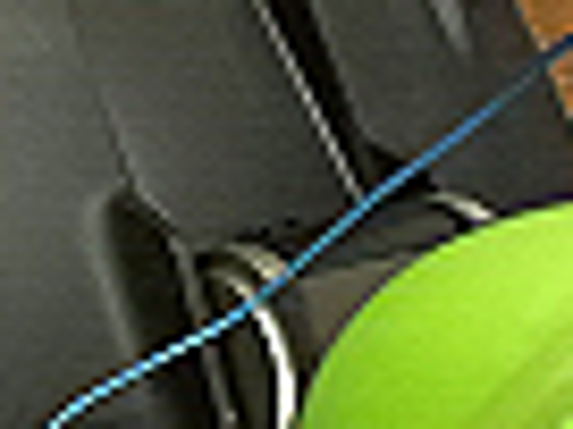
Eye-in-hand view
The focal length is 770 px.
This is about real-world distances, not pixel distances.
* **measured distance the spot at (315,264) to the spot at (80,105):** 19 cm
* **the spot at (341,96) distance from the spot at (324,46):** 4 cm
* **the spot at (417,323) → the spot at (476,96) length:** 55 cm
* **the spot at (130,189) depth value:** 47 cm
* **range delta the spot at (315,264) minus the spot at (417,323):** 27 cm
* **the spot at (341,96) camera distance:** 59 cm
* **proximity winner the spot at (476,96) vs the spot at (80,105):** the spot at (80,105)
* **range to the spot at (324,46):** 60 cm
